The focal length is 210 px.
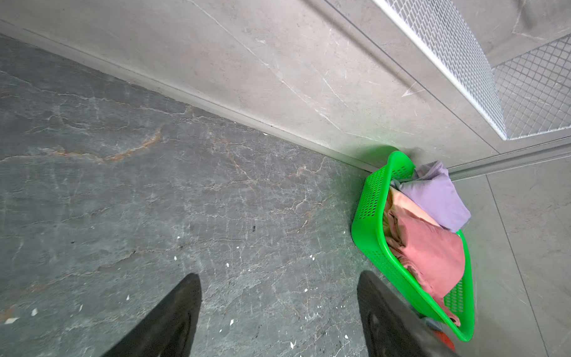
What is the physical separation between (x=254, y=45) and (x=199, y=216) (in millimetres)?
237

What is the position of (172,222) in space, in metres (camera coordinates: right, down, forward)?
(-0.154, 0.055, 0.285)

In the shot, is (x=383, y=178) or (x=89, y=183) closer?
(x=89, y=183)

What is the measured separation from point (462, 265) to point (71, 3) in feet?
2.653

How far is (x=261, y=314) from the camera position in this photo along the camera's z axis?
1.071 ft

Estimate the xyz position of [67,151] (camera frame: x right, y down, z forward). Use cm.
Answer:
(-25.5, -3.0, 23.8)

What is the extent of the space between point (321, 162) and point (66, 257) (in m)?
0.428

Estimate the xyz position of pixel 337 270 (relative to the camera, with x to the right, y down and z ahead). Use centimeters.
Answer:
(10.5, 17.2, 43.8)

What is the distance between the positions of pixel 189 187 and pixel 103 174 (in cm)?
10.1

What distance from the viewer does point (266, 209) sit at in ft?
1.231

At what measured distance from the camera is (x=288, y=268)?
1.222 ft

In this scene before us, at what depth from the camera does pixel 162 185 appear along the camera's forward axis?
0.944 ft

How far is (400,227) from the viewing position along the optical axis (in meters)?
0.415

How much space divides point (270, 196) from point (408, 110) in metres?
0.303

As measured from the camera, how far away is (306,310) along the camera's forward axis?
374mm

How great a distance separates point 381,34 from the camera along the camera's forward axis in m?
0.263

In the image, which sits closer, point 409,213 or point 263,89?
point 263,89

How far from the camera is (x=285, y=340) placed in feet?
1.115

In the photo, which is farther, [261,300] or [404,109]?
[404,109]

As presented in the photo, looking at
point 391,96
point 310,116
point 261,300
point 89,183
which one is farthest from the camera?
point 310,116

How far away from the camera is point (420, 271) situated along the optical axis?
1.411ft

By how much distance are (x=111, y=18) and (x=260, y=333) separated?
437 mm

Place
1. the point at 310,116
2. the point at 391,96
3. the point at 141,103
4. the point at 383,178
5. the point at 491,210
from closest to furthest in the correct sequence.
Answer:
the point at 141,103 < the point at 391,96 < the point at 310,116 < the point at 383,178 < the point at 491,210
